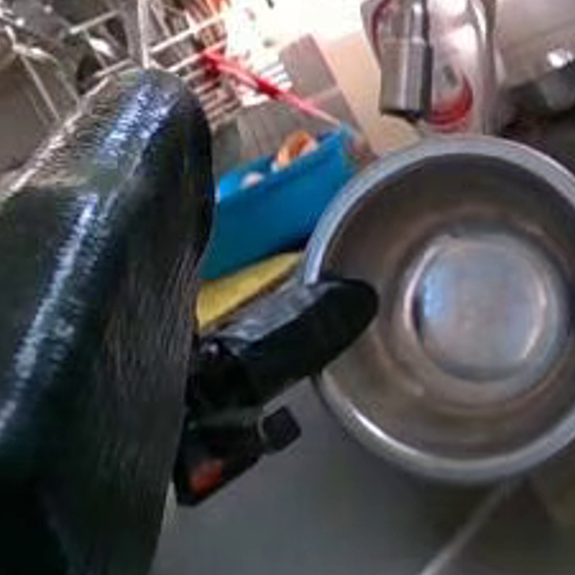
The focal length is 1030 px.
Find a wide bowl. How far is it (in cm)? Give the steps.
Pixel: (489, 359)
Opposite edges: (466, 139), (466, 481)
Apparent size = 481 - 139 = 342 px
Real size ≈ 12.8 cm
Distance from the camera = focal length × real size / apparent size = 1030 × 12.8 / 342 = 38.5 cm
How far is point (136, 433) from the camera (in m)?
0.07
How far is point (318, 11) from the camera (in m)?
0.79
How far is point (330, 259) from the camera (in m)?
0.40
